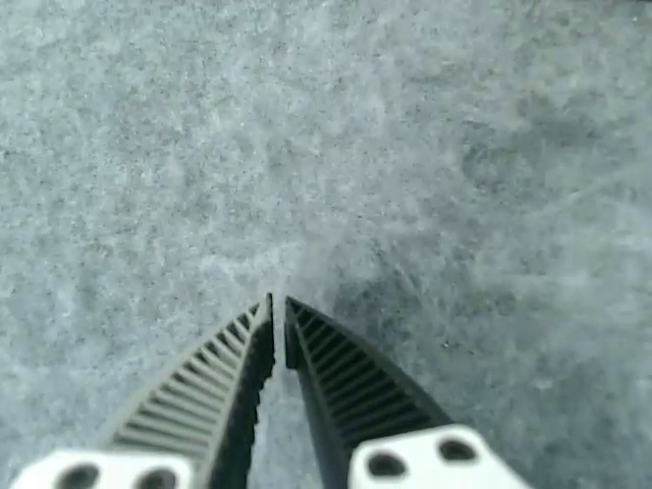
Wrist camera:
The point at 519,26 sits 167 mm from the camera.
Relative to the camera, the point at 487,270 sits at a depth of 146 mm.
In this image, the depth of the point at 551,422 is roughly 134 mm.
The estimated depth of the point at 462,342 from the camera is 142 mm.
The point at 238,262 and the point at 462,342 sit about 77 mm from each other.
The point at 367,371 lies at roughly 96 mm from the camera.
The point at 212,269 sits 157 mm from the camera.
